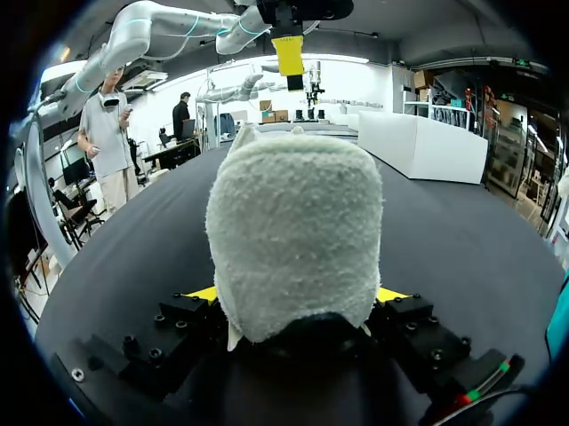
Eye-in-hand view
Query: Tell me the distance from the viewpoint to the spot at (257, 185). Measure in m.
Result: 0.054 m.
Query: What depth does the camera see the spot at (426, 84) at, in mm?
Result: Looks like 2653 mm.
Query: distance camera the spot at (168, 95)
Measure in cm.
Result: About 341.8 cm.
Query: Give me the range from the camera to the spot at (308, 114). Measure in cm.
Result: The camera is 327.8 cm from the spot at (308, 114).
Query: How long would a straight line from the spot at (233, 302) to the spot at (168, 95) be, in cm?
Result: The distance is about 603.6 cm.
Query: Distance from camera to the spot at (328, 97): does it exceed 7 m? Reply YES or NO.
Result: NO
